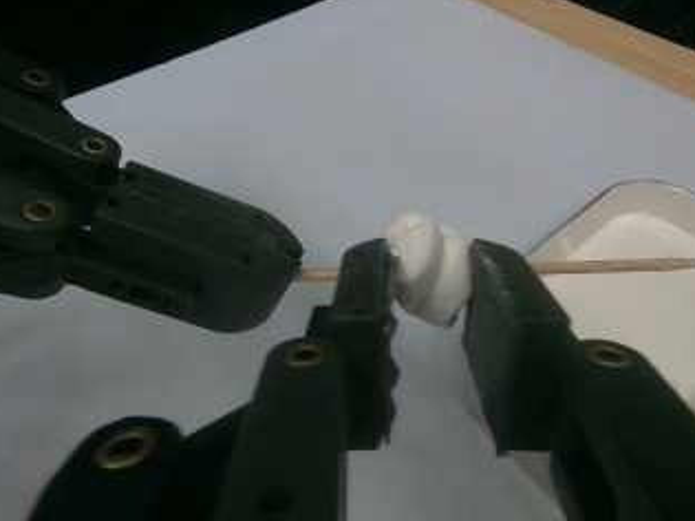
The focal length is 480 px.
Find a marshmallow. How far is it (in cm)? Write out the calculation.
Location: (429, 246)
Endpoints: (429, 219), (429, 321)
Size in the image = 321 - 219 = 102 px
Real size ≈ 2.1 cm
Distance from the camera = focal length * real size / size in the image = 480 * 2.1 / 102 = 9.9 cm
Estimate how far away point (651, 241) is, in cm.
24.2
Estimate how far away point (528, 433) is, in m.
0.08
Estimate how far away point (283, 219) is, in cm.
26.9
